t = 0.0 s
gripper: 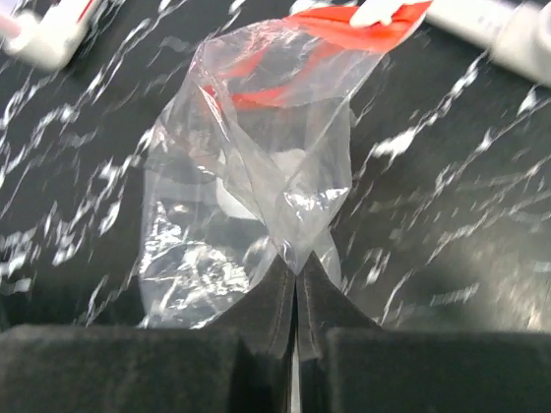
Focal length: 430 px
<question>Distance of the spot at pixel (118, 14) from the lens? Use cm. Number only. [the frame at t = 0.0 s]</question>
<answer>39</answer>
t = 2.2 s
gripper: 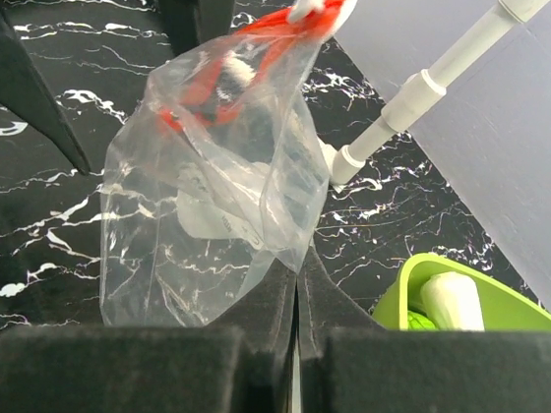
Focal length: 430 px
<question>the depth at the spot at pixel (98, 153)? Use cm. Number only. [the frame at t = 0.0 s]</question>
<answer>37</answer>
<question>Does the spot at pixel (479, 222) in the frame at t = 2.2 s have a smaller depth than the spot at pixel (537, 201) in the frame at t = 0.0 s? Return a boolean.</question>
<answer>false</answer>
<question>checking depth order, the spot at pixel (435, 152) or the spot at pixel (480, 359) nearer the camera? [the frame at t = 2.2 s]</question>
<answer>spot at pixel (480, 359)</answer>
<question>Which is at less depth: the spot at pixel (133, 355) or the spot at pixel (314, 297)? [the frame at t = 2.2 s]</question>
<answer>spot at pixel (133, 355)</answer>
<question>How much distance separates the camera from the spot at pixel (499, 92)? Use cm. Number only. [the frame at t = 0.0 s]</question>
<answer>25</answer>
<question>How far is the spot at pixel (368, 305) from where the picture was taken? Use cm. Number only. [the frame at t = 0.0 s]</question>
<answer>26</answer>
